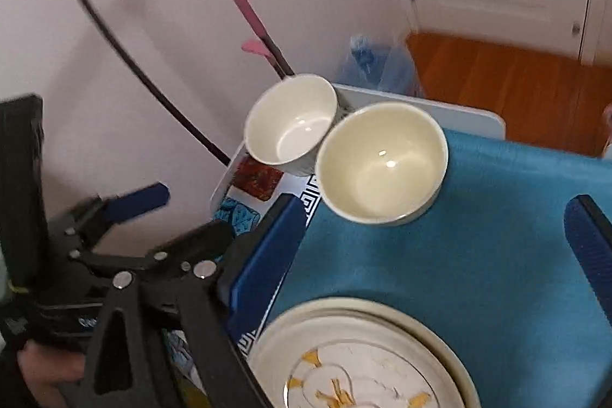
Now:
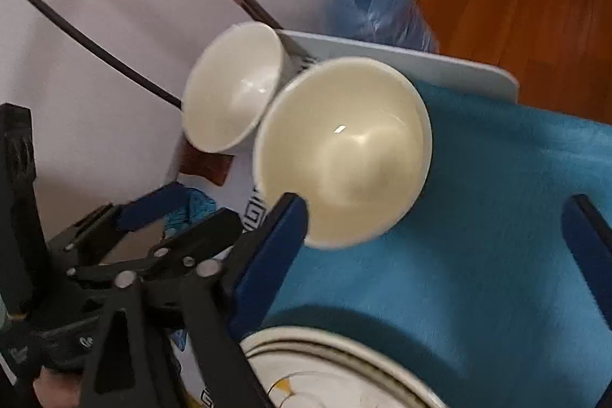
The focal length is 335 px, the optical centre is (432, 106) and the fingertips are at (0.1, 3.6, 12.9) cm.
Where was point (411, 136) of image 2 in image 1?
[432, 161]
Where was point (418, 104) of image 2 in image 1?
[440, 138]
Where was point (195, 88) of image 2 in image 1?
[256, 119]
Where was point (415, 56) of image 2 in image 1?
[436, 106]
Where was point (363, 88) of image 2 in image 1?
[399, 125]
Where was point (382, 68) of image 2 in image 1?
[415, 110]
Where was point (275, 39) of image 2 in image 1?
[329, 86]
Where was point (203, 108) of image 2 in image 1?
[263, 135]
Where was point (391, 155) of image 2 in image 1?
[415, 174]
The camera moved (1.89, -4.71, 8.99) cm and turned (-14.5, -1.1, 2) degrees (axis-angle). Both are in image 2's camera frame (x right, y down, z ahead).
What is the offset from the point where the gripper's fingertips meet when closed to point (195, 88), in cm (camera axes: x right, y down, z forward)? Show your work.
Match in image 1: (256, 119)
Lens distortion: too large to triangulate
Depth by eye ~ 23.9 cm
Right of the camera ~ -20.6 cm
Down from the camera ~ -1.5 cm
From the fingertips = (right, down, depth) - fingertips = (-20.6, -1.5, 23.9) - (0.1, 3.6, 12.9) = (-20.7, -5.1, 11.0) cm
Would closing now pinch that exact spot? no
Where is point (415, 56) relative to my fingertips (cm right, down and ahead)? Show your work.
Match in image 1: (436, 106)
Lens distortion: small
Without the rotation = (436, 106) rotated by (14.5, 1.1, -2) degrees = (441, 19)
Parallax in y = 19 - 56 = -37 px
Pixels from centre = 19 - 106 = -87 px
Depth = (focal length * move down - pixels from centre * move ahead) / parallax = (335 * (-4.71) - (-87) * 8.99) / (-37) = (-1577.85 - (-782.13)) / (-37) = -795.72 / (-37) = 21.5 cm
Right of the camera = (x - centre x) * depth / focal length = (415 - 432) * 21.5 / 335 = -1.1 cm
Down from the camera = (y - centre y) * depth / focal length = (56 - 106) * 21.5 / 335 = -3.2 cm
From the fingertips = (right, down, depth) - fingertips = (-1.1, -3.2, 21.5) - (0.1, 3.6, 12.9) = (-1.2, -6.8, 8.6) cm
Would closing now pinch that exact spot? no
